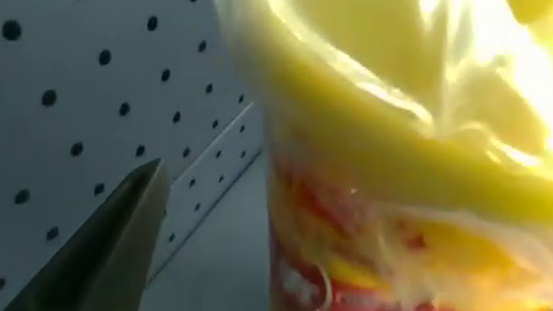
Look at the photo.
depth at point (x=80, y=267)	8.6 cm
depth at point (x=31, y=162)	15.5 cm
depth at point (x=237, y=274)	24.6 cm
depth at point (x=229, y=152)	27.1 cm
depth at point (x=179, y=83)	20.7 cm
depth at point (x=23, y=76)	14.0 cm
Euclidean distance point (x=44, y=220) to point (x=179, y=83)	8.1 cm
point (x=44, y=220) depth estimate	16.9 cm
